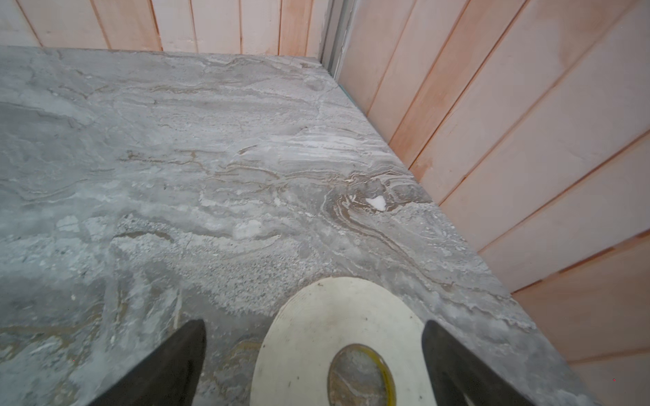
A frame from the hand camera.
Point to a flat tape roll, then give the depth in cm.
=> (317, 318), 15.3 centimetres
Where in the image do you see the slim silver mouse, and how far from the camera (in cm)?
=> I can't answer that: there isn't a slim silver mouse in the photo.
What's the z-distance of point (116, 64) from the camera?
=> about 28.7 centimetres
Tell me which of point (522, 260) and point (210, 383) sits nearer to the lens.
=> point (210, 383)
